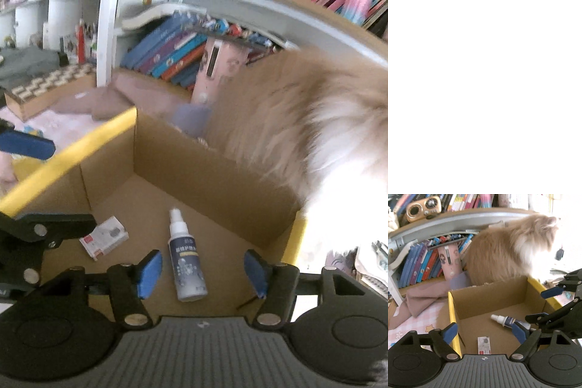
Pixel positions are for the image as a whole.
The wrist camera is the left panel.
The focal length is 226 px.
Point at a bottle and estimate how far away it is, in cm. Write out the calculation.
Position in the image: (185, 259)
Opposite edges: (170, 257), (196, 251)
Apparent size = sqrt((196 - 170)^2 + (257 - 251)^2) = 27 px
Actual size ≈ 3.0 cm
Depth = focal length * actual size / apparent size = 226 * 3.0 / 27 = 25.1 cm
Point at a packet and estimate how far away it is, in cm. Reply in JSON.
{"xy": [103, 238], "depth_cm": 25.2}
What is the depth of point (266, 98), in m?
0.222
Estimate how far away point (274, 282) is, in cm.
7.9
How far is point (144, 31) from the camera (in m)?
0.464
